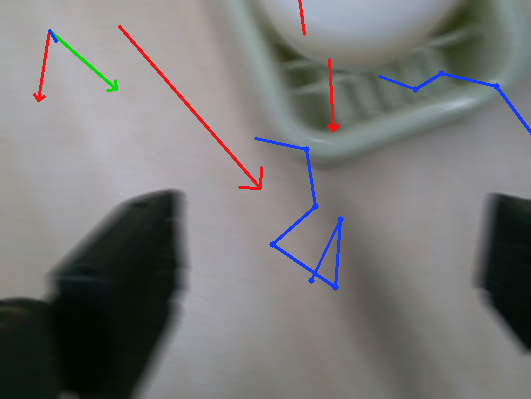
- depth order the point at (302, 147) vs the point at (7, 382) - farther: The point at (302, 147)
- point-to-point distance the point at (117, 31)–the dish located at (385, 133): 12 cm
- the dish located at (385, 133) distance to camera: 13 cm
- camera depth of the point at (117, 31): 18 cm
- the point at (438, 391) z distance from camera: 17 cm
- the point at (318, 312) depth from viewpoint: 17 cm
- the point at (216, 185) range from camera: 17 cm
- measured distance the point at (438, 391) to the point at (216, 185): 12 cm
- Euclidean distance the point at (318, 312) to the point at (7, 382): 13 cm
